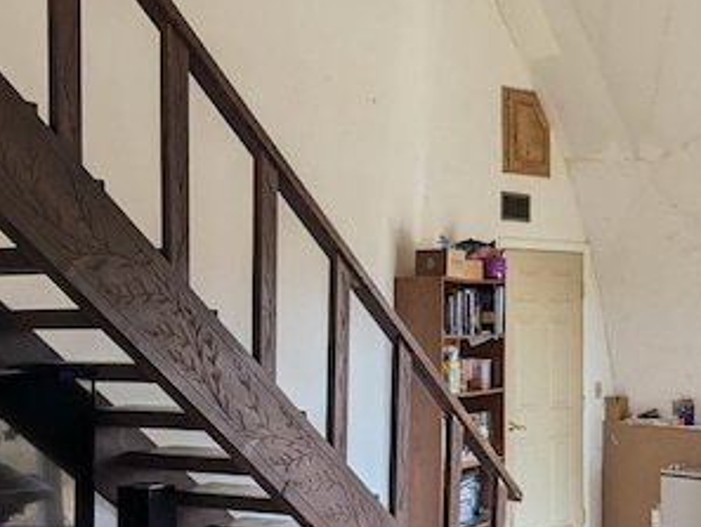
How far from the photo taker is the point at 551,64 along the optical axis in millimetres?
6713

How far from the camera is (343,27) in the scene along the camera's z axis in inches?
212

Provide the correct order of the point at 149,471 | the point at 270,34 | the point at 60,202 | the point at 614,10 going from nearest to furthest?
the point at 60,202 → the point at 149,471 → the point at 270,34 → the point at 614,10

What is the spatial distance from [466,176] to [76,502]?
3.68 meters

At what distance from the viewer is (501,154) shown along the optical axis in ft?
22.1

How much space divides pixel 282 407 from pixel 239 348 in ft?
0.90

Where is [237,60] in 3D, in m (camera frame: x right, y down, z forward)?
(-0.49, -0.87, 4.85)

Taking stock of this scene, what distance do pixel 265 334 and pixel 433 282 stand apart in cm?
241

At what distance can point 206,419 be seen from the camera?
328 cm

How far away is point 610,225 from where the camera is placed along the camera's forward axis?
7059 millimetres

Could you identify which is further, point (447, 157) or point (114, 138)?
point (447, 157)

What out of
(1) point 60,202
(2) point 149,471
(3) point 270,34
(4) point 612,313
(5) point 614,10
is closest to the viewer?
(1) point 60,202

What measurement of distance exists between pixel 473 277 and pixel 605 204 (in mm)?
1494

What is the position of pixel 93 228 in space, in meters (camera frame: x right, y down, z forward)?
(-0.69, -0.09, 2.99)

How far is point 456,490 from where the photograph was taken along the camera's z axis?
4.58 metres

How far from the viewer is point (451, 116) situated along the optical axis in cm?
643

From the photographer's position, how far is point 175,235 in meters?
3.21

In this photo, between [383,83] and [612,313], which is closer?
[383,83]

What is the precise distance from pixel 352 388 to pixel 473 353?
3.50ft

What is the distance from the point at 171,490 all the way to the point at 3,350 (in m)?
0.76

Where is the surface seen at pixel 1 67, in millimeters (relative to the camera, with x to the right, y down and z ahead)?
(-1216, -675, 3934)

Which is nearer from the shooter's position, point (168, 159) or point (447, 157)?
point (168, 159)

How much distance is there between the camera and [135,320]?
308 cm
